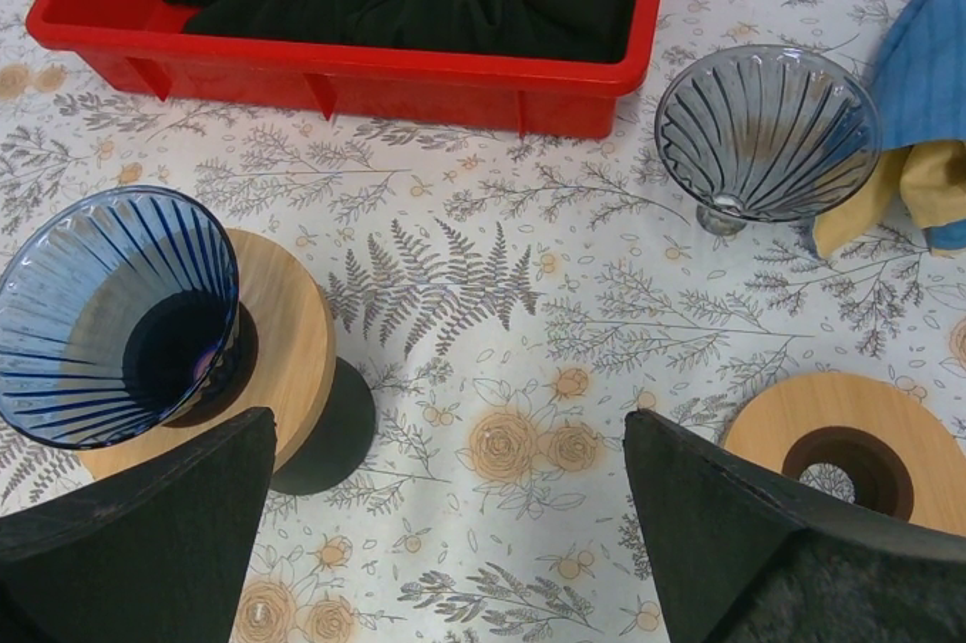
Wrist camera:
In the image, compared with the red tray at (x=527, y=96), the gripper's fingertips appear lower.
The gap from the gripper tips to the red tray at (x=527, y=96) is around 300 millimetres.
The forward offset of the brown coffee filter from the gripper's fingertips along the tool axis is 94 millimetres.
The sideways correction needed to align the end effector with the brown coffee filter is 199 millimetres right.
